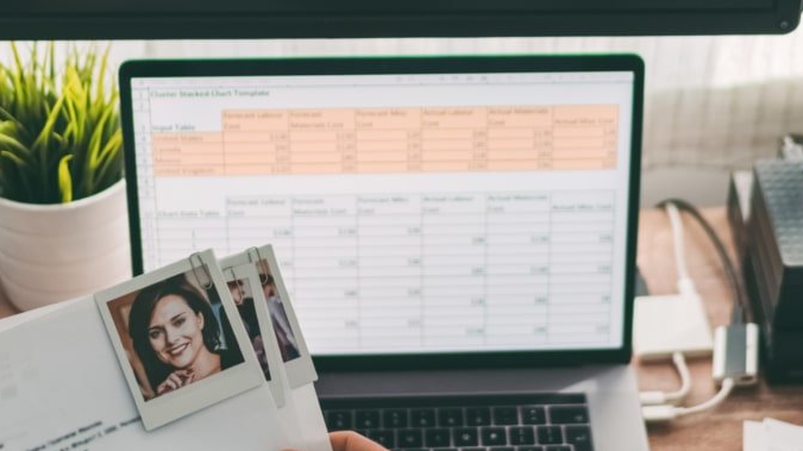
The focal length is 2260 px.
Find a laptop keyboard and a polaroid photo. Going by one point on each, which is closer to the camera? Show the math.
Laptop keyboard: at (488, 448), depth ≈ 131.8 cm
Polaroid photo: at (177, 340), depth ≈ 114.1 cm
Depths: 114.1 < 131.8
Closer to the camera: polaroid photo
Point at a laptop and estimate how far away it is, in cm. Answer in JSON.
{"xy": [445, 296], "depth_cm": 134.6}
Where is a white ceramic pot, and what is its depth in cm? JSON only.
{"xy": [54, 242], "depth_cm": 137.5}
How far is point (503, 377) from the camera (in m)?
1.360
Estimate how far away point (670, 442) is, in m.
1.354
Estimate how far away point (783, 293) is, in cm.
136.1
